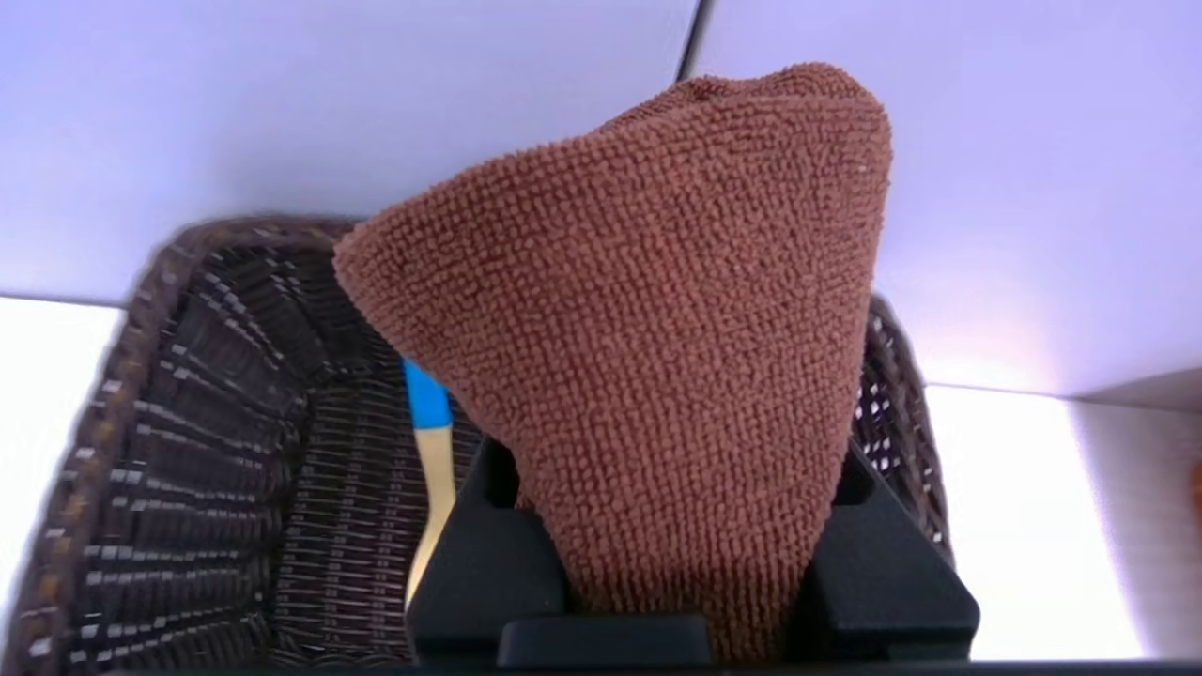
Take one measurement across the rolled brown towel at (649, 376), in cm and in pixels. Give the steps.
Real size ≈ 5.8 cm
Endpoints: (519, 476), (886, 197)
Apparent size = √((886 - 519)² + (476 - 197)²) = 461 px
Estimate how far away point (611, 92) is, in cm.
19.1
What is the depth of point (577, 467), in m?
0.071
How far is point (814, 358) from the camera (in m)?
0.072
